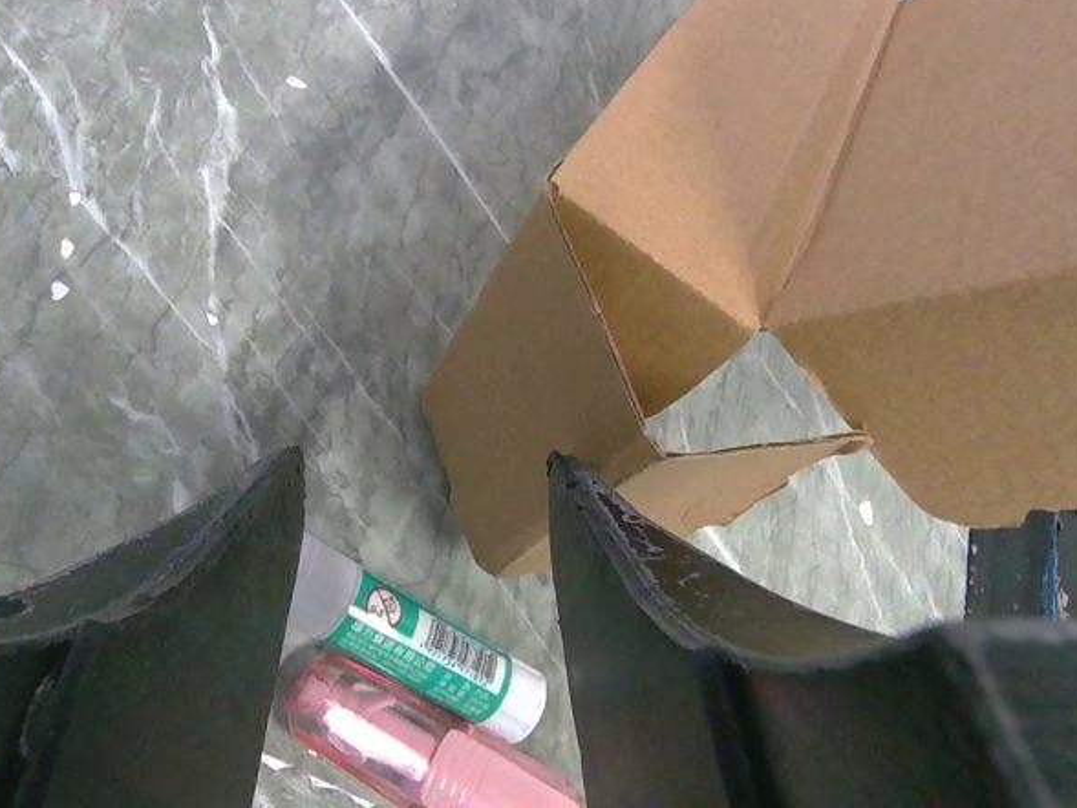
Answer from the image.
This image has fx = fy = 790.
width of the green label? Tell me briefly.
Around 1.7 centimeters across.
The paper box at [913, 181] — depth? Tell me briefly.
About 15.2 centimeters.
